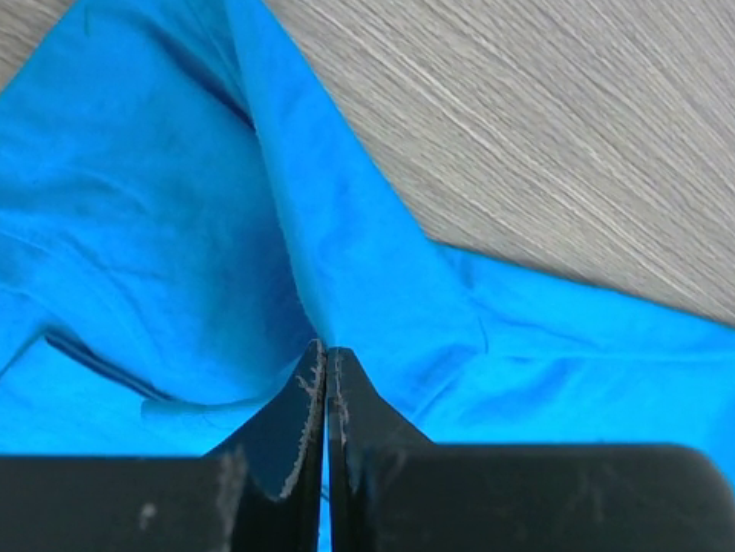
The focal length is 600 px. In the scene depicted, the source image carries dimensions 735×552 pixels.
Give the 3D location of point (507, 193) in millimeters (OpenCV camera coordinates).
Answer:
(63, -37, 277)

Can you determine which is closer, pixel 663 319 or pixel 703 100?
pixel 703 100

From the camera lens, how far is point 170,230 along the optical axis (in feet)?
0.701

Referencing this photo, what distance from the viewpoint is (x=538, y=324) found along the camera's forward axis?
30.4 centimetres

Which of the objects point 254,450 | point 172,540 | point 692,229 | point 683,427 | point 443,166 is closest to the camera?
point 172,540

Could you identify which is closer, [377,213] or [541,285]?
[377,213]

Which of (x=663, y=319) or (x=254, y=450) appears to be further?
(x=663, y=319)

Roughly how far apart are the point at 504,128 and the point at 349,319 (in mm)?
107

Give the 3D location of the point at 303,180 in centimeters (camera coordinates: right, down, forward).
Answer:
(-2.4, -3.6, 22.5)

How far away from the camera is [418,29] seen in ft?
0.756

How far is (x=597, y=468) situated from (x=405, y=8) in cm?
22.1

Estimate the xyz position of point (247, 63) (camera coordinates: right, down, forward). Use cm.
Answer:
(-4.0, -7.1, 20.0)

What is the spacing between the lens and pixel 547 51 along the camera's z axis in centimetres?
25.8

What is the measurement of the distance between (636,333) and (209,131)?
0.848 feet

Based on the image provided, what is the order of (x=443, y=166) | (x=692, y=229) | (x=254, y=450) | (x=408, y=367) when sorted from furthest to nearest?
1. (x=692, y=229)
2. (x=408, y=367)
3. (x=443, y=166)
4. (x=254, y=450)

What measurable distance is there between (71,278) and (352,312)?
0.110 meters

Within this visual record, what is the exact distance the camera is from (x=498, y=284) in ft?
0.930

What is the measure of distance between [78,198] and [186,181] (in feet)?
0.118

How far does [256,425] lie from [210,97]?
147 millimetres

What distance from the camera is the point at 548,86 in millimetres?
265

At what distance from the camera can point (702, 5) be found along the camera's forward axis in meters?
0.284

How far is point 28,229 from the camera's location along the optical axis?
19.0cm

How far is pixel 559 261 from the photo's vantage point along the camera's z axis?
0.306m
